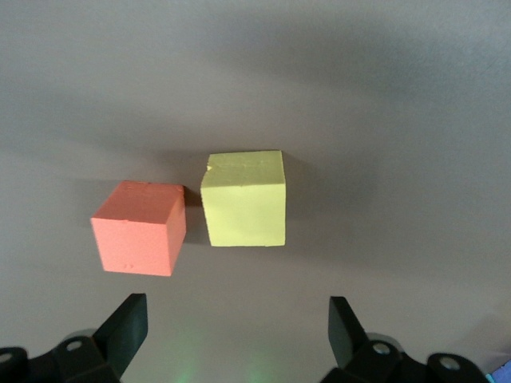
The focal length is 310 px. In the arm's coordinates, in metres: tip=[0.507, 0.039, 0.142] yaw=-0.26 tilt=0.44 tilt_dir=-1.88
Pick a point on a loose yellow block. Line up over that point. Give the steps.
Loose yellow block: at (243, 199)
Where the gripper would land: (246, 217)
Offset right in the picture ≈ -0.001 m
Offset up in the picture ≈ 0.017 m
Picture right, in the arm's axes = (cos(yaw), sin(yaw)) = (cos(-0.26), sin(-0.26)) = (0.966, -0.257)
Picture up, in the arm's axes = (-sin(yaw), cos(yaw)) = (0.257, 0.966)
Move = offset right * picture right + offset up * picture up = -0.001 * (0.966, -0.257) + 0.017 * (0.257, 0.966) = (0.003, 0.017) m
Target = tip + move = (0.507, 0.039) + (0.003, 0.017) = (0.510, 0.056) m
Length of the move = sqrt(0.003^2 + 0.017^2) = 0.017 m
Lined up before moving (within 0.02 m)? 0.017 < 0.02, so yes
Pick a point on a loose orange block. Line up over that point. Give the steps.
Loose orange block: at (140, 227)
Where the gripper would land: (246, 217)
Offset right in the picture ≈ -0.086 m
Offset up in the picture ≈ -0.008 m
Picture right, in the arm's axes = (cos(yaw), sin(yaw)) = (cos(-0.26), sin(-0.26)) = (0.966, -0.257)
Picture up, in the arm's axes = (-sin(yaw), cos(yaw)) = (0.257, 0.966)
Move = offset right * picture right + offset up * picture up = -0.086 * (0.966, -0.257) + (-0.008) * (0.257, 0.966) = (-0.085, 0.014) m
Target = tip + move = (0.507, 0.039) + (-0.085, 0.014) = (0.422, 0.053) m
Length of the move = sqrt((-0.085)^2 + 0.014^2) = 0.086 m
Lined up before moving (within 0.02 m)? 0.086 >= 0.02, so no
